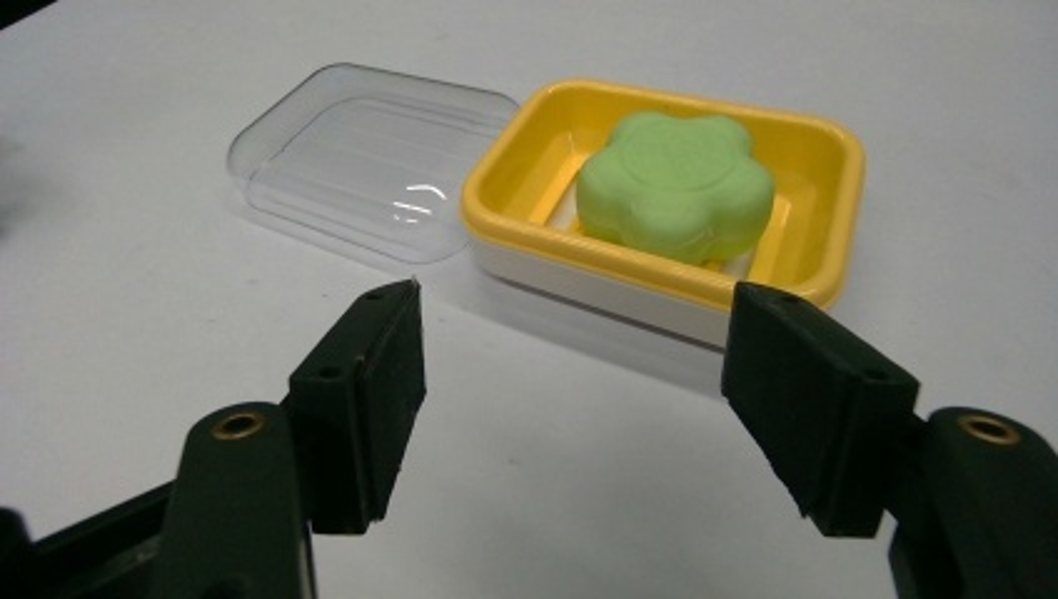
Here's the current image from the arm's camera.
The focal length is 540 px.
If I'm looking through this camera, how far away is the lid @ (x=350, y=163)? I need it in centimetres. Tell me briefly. From the lens, the lid @ (x=350, y=163) is about 27.3 centimetres away.
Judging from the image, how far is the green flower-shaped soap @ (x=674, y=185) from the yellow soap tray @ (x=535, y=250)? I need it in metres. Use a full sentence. A string stretched from the green flower-shaped soap @ (x=674, y=185) to the yellow soap tray @ (x=535, y=250) would measure 0.049 metres.
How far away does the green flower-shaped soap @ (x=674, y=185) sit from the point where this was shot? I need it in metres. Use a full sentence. From the lens, the green flower-shaped soap @ (x=674, y=185) is about 0.171 metres away.
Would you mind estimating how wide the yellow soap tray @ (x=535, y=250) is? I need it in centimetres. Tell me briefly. The yellow soap tray @ (x=535, y=250) measures 12.8 centimetres across.
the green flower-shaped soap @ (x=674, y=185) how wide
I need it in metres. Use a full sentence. From the image, the width of the green flower-shaped soap @ (x=674, y=185) is estimated at 0.062 metres.
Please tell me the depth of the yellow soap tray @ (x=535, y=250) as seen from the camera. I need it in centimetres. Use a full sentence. Along the camera's viewing axis, the yellow soap tray @ (x=535, y=250) is 18.3 centimetres out.
